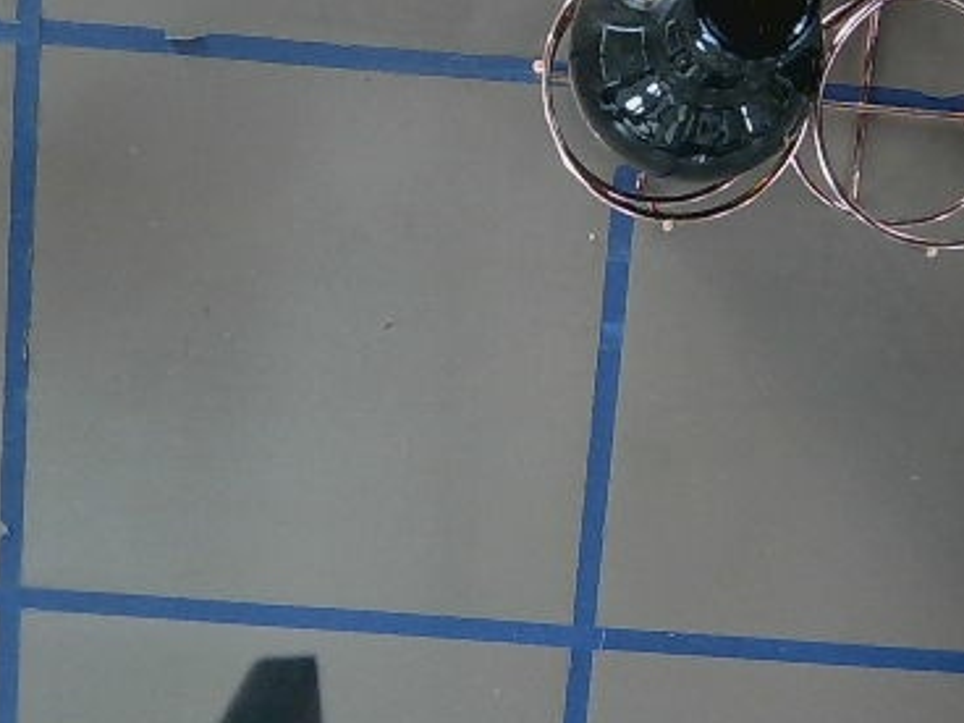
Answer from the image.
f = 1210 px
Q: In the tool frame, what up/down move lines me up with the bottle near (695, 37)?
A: up by 9 cm
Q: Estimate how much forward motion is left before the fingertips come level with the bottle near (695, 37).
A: 9 cm
